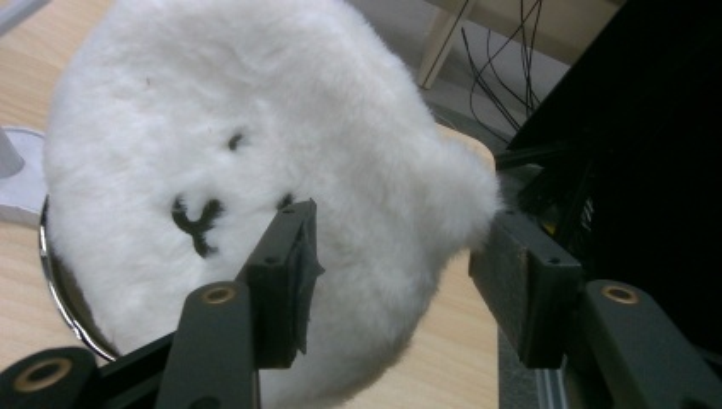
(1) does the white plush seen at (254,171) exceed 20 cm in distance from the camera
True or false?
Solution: false
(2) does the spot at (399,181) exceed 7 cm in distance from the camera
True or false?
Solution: true
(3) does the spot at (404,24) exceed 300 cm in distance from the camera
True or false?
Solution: false
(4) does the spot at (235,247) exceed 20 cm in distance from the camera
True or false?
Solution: false
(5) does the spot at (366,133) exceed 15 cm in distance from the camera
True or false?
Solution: false
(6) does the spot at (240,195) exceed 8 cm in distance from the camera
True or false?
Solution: true
